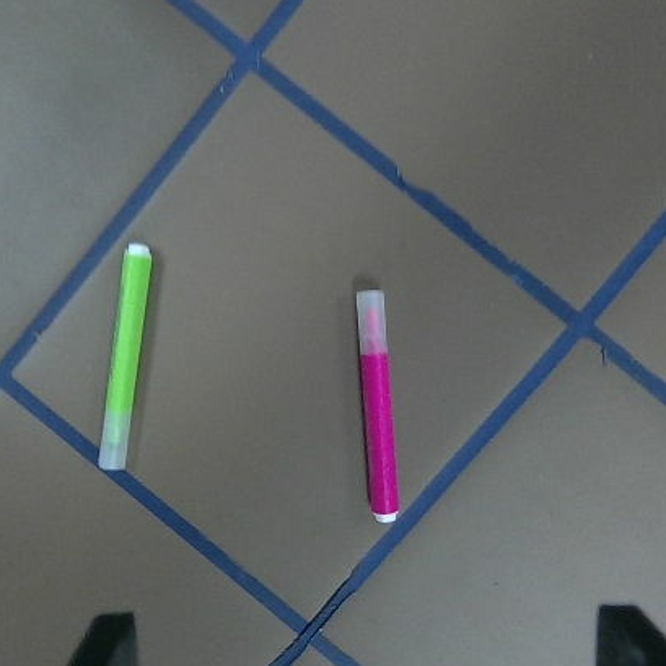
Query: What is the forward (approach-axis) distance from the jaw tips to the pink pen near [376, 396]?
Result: 0.264 meters
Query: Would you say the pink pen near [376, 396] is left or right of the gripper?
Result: right
